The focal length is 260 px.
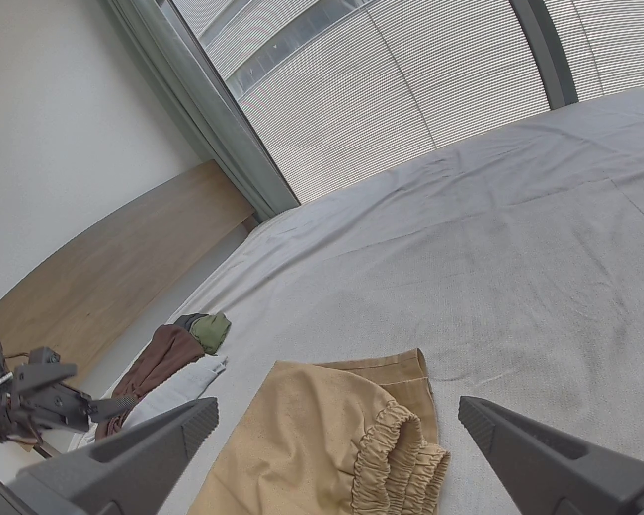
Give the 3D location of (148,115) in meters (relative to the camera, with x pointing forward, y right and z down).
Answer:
(1.158, -0.948, -0.773)

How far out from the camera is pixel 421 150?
1074 millimetres

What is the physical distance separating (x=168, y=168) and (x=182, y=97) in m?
0.384

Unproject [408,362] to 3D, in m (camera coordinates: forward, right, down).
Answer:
(0.238, 0.086, 0.105)

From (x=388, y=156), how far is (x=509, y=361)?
3.698 feet

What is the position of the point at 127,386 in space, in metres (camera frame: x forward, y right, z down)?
(0.460, -0.440, 0.280)

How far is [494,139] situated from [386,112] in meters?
0.517

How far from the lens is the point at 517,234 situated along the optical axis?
30.8 cm

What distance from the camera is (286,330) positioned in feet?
1.439

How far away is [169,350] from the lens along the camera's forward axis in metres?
0.550

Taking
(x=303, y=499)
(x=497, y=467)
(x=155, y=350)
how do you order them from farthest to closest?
(x=155, y=350) → (x=303, y=499) → (x=497, y=467)

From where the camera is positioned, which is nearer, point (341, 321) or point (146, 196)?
point (341, 321)

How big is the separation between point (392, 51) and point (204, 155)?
1.097 m

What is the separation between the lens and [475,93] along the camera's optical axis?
2.805 ft

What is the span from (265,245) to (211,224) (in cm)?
43.1

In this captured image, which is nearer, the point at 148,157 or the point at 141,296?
the point at 141,296

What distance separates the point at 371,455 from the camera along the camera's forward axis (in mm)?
142

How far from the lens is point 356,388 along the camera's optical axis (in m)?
0.227

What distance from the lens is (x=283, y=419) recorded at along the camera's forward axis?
240 millimetres

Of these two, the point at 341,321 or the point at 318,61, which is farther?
the point at 318,61

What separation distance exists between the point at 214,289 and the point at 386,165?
929 millimetres

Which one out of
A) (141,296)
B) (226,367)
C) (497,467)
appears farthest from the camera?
(141,296)

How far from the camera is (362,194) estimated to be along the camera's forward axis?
902 millimetres
